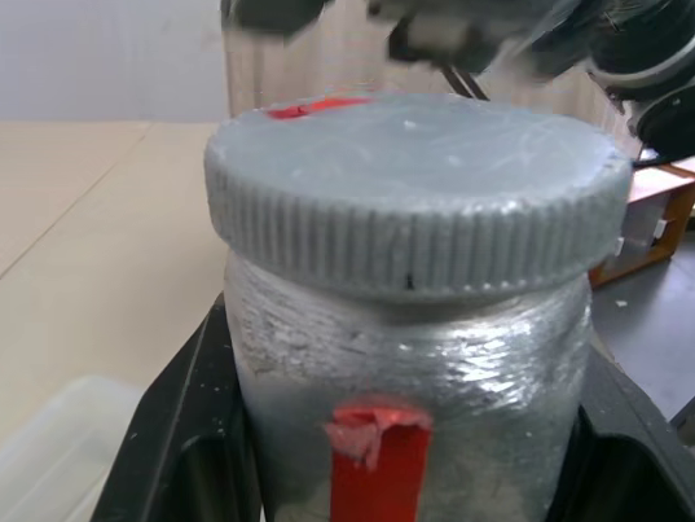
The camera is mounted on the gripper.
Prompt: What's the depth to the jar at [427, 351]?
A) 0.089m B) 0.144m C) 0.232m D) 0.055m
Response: D)

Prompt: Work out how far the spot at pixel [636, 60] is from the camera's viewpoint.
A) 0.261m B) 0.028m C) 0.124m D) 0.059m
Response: A)

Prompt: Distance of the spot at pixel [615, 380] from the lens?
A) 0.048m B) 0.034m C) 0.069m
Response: C)

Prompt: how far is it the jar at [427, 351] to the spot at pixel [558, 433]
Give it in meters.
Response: 0.021m.

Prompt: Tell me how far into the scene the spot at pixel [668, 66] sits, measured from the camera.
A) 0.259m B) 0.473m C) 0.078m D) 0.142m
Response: A)

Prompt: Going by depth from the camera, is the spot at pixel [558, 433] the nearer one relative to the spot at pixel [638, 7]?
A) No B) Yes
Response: B)

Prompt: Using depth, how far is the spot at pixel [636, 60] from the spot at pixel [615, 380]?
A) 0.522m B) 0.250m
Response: B)

